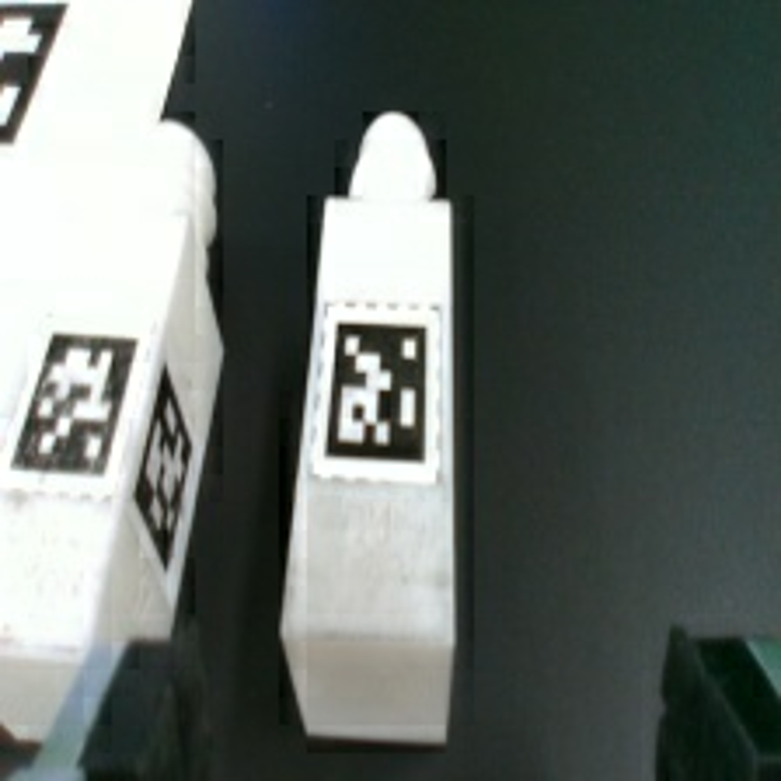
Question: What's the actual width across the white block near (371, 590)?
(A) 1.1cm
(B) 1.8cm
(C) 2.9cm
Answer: C

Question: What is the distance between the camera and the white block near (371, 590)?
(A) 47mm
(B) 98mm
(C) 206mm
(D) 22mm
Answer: B

